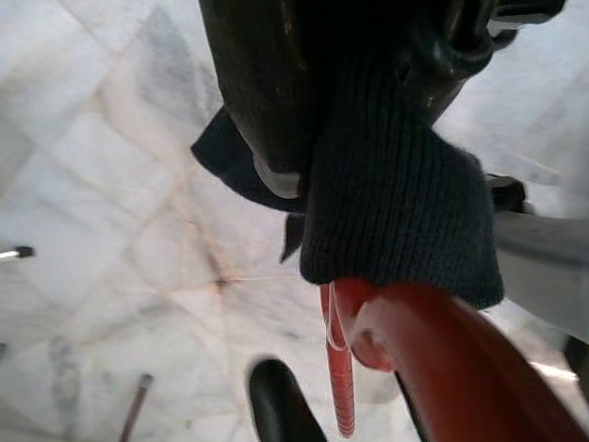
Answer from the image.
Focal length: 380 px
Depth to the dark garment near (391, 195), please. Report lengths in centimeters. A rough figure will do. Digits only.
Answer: 6
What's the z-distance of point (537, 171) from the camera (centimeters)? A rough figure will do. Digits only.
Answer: 75
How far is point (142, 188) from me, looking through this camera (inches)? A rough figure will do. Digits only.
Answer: 33
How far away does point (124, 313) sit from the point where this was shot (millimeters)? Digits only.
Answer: 923
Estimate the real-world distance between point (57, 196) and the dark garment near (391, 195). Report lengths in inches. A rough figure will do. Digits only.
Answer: 39
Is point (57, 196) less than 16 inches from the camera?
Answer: no
